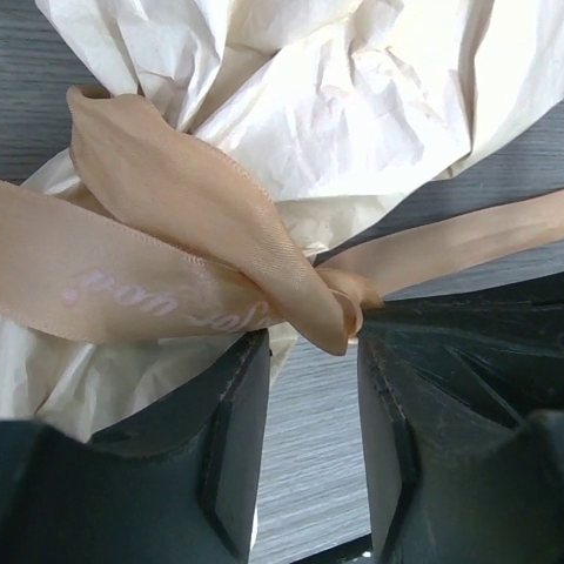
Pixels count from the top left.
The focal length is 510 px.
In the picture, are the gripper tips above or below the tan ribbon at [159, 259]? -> Below.
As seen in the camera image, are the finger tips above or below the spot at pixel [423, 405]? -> Above.
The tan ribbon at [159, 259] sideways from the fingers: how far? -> 1.3 inches to the left.
